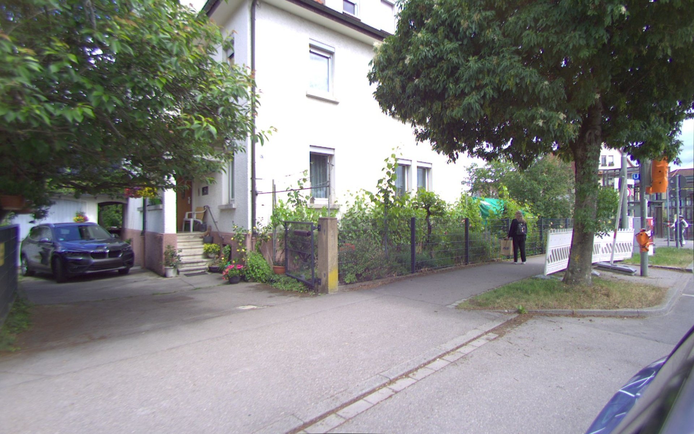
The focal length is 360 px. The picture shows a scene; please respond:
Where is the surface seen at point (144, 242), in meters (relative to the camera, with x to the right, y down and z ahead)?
(-6.74, 0.95, 12.22)

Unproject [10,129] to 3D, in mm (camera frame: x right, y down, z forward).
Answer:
(-2524, -609, 2731)

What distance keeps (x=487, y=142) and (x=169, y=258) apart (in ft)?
30.0

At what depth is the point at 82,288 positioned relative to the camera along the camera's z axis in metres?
8.48

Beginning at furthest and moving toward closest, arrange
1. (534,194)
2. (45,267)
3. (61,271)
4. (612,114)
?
(534,194) > (45,267) > (61,271) > (612,114)

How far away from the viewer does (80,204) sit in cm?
1456

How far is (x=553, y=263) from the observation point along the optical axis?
8.14 m

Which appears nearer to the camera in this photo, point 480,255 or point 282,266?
point 282,266

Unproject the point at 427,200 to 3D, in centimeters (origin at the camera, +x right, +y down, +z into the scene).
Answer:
(265, -37, 1112)

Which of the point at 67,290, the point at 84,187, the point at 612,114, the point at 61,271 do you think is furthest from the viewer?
the point at 61,271

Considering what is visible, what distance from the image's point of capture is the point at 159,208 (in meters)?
10.5

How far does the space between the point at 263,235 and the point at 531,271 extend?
6796 mm

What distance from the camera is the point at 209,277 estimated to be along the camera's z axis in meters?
9.53

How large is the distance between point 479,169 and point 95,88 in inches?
1340

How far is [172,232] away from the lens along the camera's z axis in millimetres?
12548

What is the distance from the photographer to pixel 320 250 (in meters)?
6.88

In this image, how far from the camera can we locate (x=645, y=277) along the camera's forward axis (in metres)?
8.66

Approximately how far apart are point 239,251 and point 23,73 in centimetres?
647

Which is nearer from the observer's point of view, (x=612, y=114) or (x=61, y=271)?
(x=612, y=114)

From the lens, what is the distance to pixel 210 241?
37.2ft

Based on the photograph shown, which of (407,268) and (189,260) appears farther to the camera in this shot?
(189,260)

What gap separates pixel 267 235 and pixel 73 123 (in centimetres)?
678

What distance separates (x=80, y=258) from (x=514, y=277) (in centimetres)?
1092
